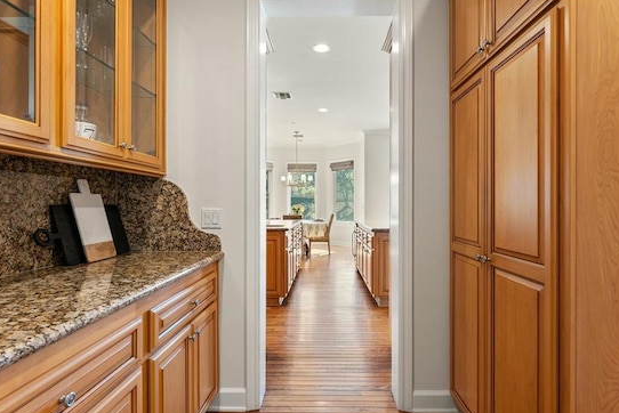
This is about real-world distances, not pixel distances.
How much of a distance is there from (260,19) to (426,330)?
6.40 feet

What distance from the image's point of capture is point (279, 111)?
22.3 feet

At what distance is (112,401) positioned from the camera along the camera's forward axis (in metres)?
1.07

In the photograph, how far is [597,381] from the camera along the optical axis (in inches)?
39.0

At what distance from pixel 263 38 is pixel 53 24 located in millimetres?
1240

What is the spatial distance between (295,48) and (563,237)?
11.6 feet

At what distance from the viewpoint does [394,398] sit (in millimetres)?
2161

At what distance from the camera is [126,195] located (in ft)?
7.15

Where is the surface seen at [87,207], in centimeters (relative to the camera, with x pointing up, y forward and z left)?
(0, 183, 104)

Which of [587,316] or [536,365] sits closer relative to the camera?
[587,316]

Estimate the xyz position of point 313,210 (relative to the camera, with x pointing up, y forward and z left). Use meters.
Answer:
(-0.12, 10.46, -0.12)

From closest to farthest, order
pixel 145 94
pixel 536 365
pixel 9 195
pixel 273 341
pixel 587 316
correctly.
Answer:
pixel 587 316 → pixel 536 365 → pixel 9 195 → pixel 145 94 → pixel 273 341

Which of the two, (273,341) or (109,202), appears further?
(273,341)

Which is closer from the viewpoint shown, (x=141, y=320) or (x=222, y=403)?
(x=141, y=320)

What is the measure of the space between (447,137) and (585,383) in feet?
4.42

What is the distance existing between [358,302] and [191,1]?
336 cm

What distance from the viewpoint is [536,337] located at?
1.20 metres

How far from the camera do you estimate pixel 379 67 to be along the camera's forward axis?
4539 millimetres

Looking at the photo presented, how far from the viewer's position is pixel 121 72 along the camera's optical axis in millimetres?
1661

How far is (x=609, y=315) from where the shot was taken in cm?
97

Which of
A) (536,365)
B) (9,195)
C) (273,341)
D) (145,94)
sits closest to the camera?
(536,365)

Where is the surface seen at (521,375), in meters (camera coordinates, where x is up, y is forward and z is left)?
(-0.59, 1.29, -0.74)

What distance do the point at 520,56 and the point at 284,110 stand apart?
563 centimetres
